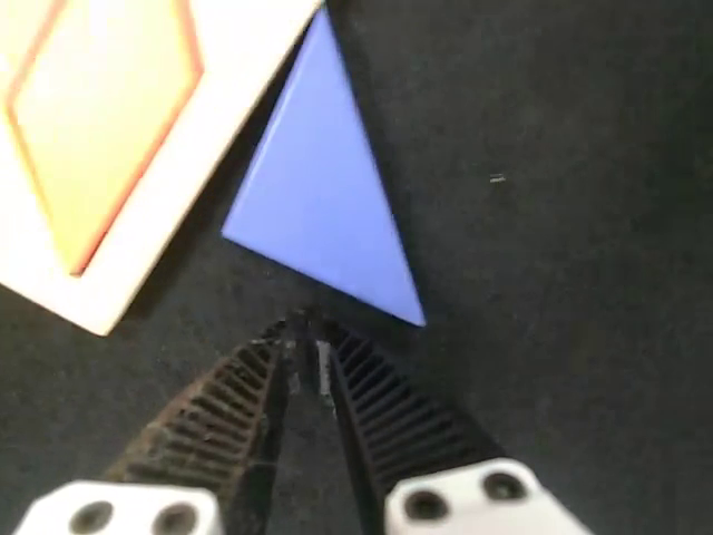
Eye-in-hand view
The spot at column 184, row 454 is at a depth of 8.5cm.
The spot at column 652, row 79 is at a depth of 10.5cm.
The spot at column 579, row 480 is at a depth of 14.8cm.
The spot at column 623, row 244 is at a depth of 12.0cm.
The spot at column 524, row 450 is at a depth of 14.3cm.
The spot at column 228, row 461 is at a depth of 8.4cm.
